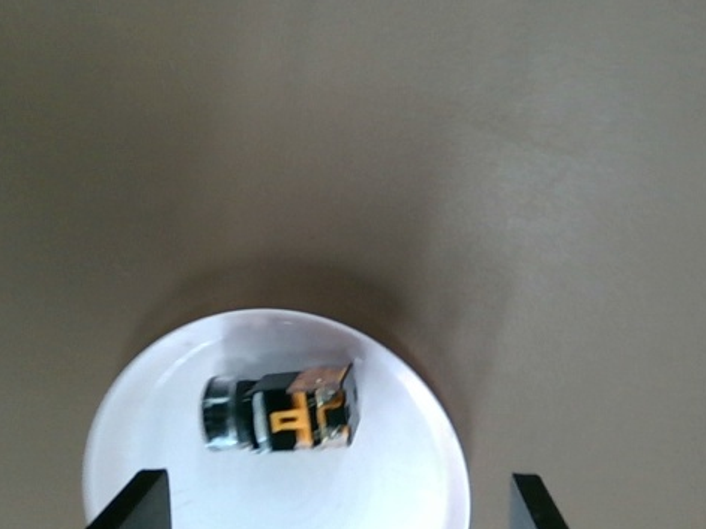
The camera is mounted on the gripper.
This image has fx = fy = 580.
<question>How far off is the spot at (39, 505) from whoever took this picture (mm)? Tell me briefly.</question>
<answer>In this image, the depth of the spot at (39, 505) is roughly 314mm.</answer>
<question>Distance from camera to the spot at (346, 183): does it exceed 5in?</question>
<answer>yes</answer>
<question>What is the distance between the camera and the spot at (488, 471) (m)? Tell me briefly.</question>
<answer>Relative to the camera, the spot at (488, 471) sits at a depth of 0.279m.</answer>
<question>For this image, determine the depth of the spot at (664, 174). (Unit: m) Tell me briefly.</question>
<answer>The spot at (664, 174) sits 0.252m from the camera.</answer>
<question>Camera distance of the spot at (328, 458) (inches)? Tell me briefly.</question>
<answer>The estimated depth of the spot at (328, 458) from the camera is 11.2in.</answer>
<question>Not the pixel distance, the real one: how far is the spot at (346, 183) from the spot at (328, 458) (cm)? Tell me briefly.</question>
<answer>Going straight from the spot at (346, 183) to the spot at (328, 458) covers 13.5cm.</answer>
